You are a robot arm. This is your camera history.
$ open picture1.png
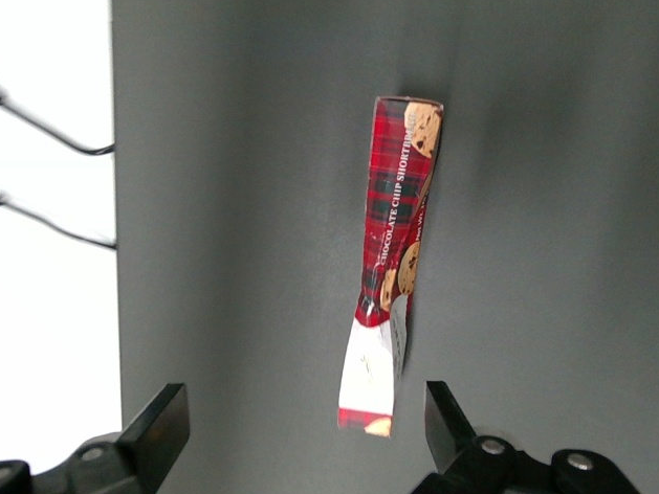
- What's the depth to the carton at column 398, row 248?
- 258 mm
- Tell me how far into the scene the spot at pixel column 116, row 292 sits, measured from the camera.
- 408 mm
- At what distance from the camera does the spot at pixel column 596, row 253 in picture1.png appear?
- 312 mm
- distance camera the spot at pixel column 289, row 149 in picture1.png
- 336 mm
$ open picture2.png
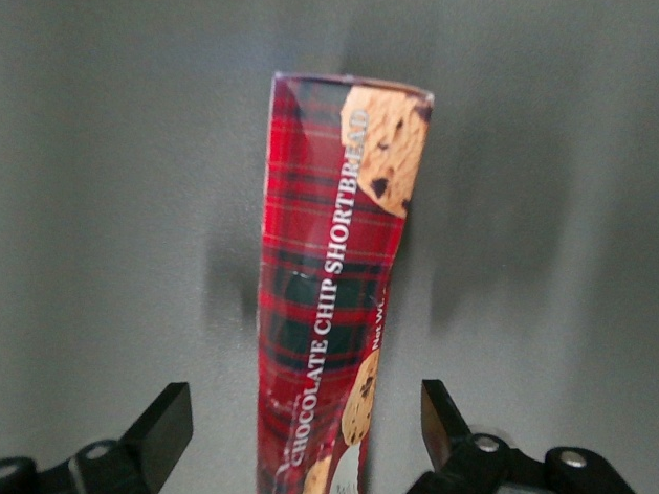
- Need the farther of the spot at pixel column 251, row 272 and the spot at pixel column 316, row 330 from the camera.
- The spot at pixel column 251, row 272
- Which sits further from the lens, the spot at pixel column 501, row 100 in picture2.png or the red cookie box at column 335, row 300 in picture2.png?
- The spot at pixel column 501, row 100 in picture2.png
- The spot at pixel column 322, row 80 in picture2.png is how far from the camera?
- 96 mm
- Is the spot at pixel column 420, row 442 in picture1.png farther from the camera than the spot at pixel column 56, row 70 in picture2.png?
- Yep
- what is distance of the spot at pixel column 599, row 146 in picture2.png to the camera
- 171 mm
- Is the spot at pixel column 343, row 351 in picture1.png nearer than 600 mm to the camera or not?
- Yep
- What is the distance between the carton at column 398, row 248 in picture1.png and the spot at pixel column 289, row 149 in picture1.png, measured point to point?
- 137 mm
